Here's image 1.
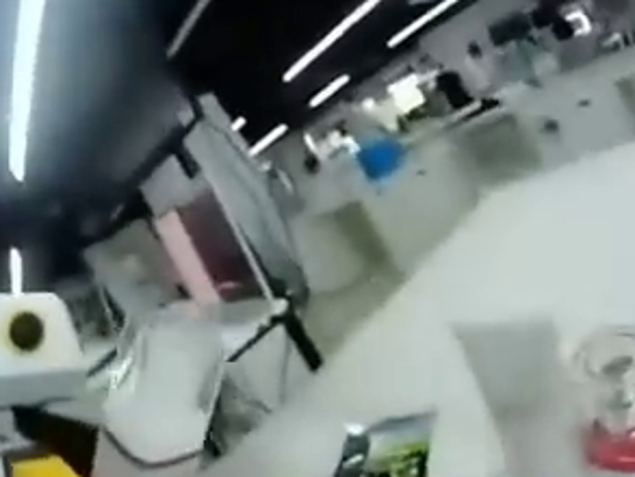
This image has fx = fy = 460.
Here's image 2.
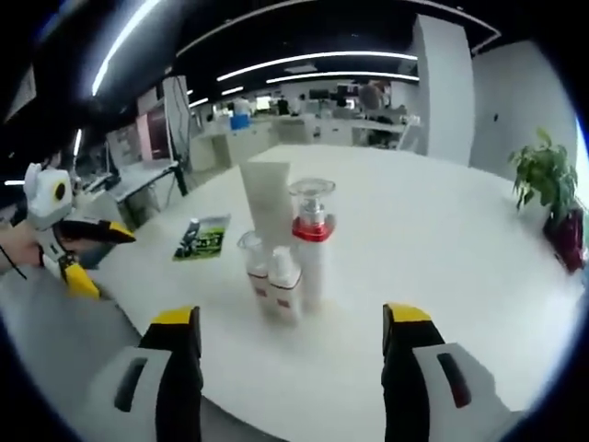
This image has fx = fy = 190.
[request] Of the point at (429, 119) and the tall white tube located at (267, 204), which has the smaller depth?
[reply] The tall white tube located at (267, 204).
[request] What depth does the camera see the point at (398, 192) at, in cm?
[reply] 51 centimetres.
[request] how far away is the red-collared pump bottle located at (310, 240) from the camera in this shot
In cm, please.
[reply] 18 centimetres.
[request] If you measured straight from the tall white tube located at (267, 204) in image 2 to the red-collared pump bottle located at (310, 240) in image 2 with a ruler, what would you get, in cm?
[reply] 6 centimetres.
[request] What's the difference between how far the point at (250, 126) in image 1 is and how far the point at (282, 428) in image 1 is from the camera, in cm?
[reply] 478 centimetres.
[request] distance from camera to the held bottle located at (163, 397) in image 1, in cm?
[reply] 12 centimetres.
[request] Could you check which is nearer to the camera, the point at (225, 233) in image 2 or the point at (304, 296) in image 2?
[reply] The point at (304, 296) in image 2.
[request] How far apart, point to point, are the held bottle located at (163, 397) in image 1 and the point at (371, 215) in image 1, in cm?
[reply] 315 centimetres.
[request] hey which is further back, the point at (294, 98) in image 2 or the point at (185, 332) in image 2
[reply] The point at (294, 98) in image 2.
